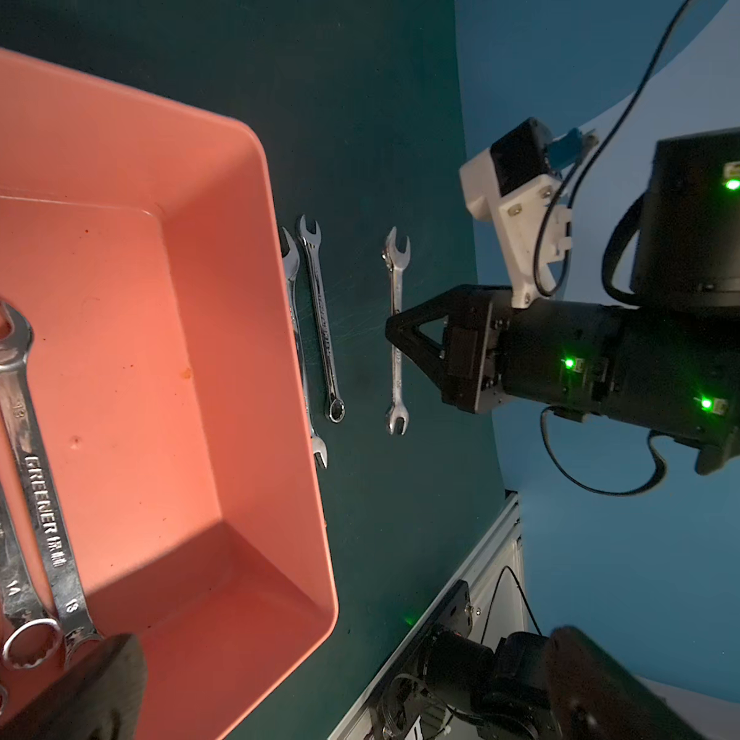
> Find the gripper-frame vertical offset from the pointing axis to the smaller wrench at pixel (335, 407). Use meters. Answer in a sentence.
The TCP, moving up or down in the gripper's own frame to center on the smaller wrench at pixel (335, 407), needs to go 0.082 meters down.
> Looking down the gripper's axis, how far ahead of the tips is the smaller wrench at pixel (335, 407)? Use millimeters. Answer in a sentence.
The axial distance from the jaws to the smaller wrench at pixel (335, 407) is 232 millimeters.
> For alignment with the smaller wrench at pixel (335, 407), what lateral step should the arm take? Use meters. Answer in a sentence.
The sideways correction needed to align the end effector with the smaller wrench at pixel (335, 407) is 0.011 meters to the left.
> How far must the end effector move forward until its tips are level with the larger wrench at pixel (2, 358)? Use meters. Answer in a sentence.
The forward distance from the fingertips along the gripper's axis to the larger wrench at pixel (2, 358) is 0.100 meters.
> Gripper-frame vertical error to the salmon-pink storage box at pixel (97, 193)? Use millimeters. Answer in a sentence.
The up/down move of the end effector in its own frame that lines it up with the salmon-pink storage box at pixel (97, 193) is 75 millimeters up.
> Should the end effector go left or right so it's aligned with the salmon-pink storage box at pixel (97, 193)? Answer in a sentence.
In the photo, the salmon-pink storage box at pixel (97, 193) is found to the left of the gripper.
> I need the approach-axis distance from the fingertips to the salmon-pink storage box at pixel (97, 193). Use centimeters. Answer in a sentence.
Ignoring sideways offset, the salmon-pink storage box at pixel (97, 193) is ahead of the fingertips along the tool axis by 15.0 centimeters.
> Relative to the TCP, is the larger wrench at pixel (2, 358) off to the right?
Nope
